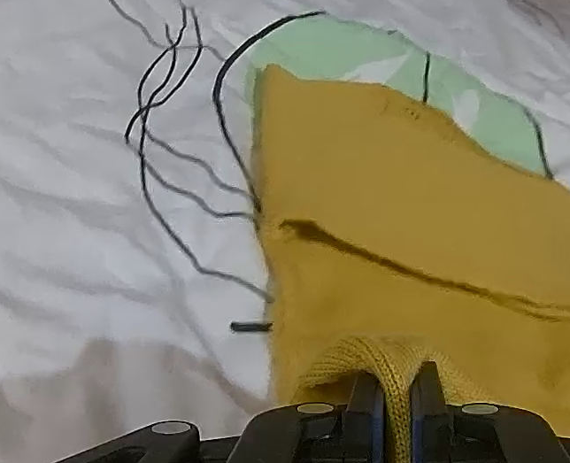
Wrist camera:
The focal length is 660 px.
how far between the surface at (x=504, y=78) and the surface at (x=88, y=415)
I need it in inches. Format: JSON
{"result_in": 16.7}
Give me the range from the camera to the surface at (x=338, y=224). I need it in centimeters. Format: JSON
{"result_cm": 30.4}
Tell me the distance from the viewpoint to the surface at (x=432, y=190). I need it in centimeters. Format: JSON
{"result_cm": 35.2}
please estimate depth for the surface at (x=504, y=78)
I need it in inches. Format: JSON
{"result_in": 19.7}
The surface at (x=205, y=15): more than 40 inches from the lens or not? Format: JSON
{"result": false}
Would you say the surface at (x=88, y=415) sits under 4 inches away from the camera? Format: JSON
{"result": false}
